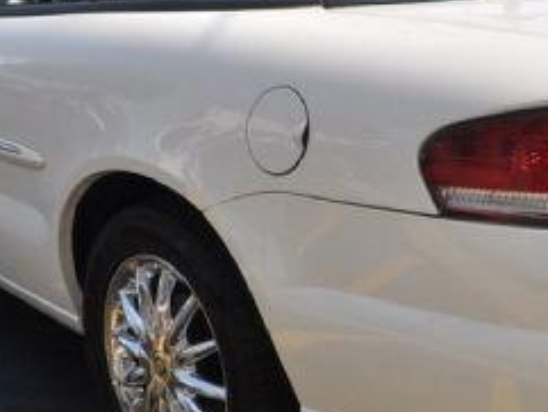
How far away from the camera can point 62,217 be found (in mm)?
3097

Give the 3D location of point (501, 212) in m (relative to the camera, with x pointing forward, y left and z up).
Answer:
(2.09, -0.39, -0.01)

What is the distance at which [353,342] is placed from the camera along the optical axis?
227 centimetres

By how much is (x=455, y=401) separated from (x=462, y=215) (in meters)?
0.33

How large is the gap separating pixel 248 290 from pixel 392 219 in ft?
1.49

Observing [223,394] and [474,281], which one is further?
[223,394]

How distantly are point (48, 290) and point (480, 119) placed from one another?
61.6 inches

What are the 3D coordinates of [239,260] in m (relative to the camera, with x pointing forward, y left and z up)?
(2.48, 0.07, -0.11)

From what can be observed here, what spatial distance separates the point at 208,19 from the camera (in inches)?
107

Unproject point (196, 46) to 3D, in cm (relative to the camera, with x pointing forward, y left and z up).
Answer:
(265, 16, 34)

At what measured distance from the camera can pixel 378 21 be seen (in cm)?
246

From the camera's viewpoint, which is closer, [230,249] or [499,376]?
[499,376]

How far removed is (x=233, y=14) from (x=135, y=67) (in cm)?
26

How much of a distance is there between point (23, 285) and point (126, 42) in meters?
0.88

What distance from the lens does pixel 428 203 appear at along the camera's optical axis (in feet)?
7.04

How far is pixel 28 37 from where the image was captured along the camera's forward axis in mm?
3218

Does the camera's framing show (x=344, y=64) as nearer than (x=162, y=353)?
Yes

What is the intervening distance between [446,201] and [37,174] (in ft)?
4.48

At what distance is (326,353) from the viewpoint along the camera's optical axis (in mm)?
2329

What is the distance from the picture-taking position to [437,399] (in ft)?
7.16

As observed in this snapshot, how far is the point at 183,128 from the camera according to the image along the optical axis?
2599 millimetres
